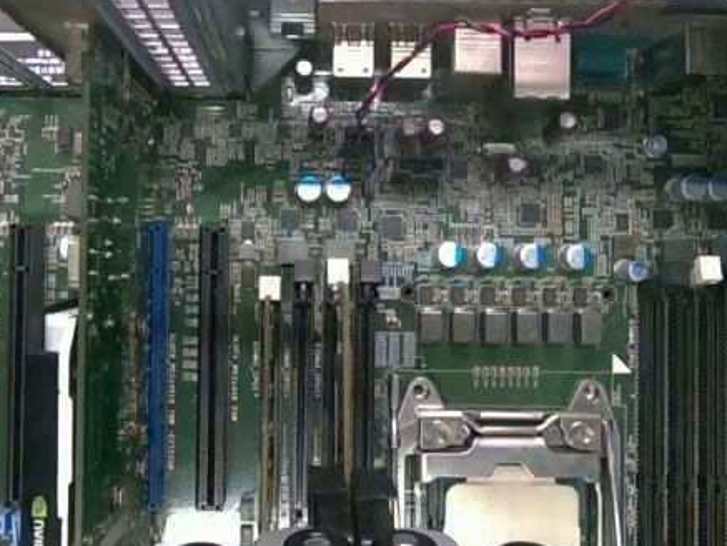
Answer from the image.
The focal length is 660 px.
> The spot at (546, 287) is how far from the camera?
~22.4 cm
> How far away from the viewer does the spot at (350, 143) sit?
~21.7 cm
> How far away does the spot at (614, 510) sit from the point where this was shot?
~22.3 cm
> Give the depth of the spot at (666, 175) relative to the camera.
~22.8 cm
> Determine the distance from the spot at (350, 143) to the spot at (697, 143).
~11.7 cm
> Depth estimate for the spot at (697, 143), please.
~22.9 cm
